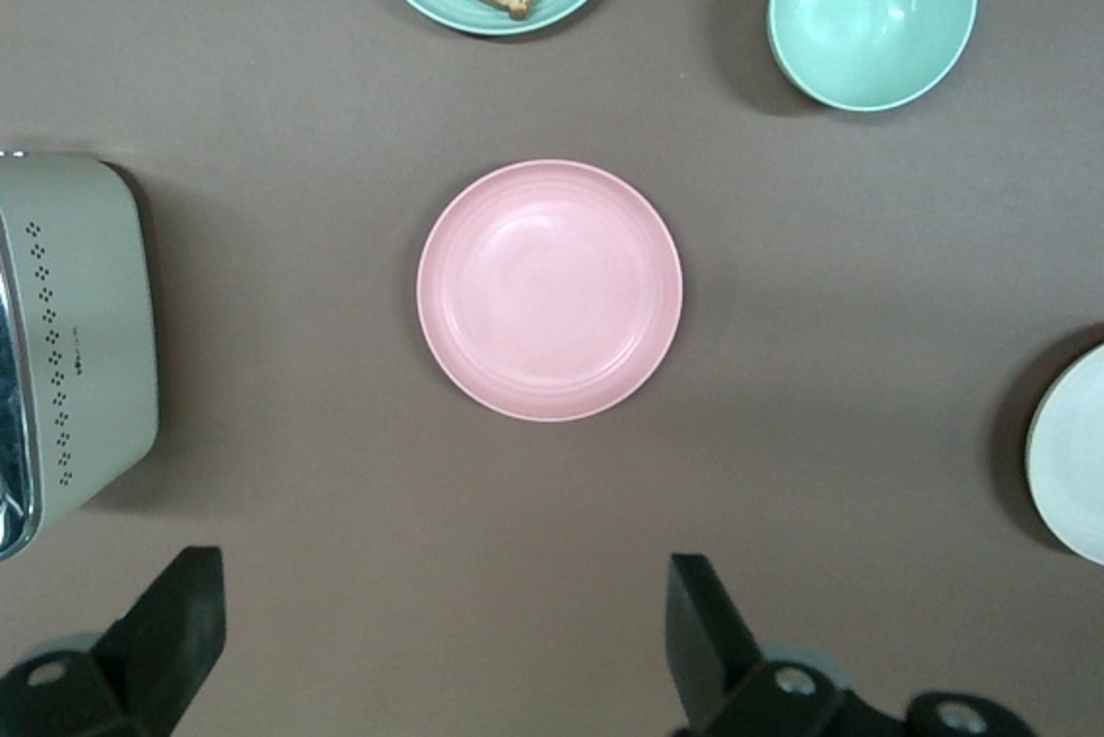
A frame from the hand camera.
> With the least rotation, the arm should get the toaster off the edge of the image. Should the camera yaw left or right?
Right
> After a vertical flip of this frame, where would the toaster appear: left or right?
Left
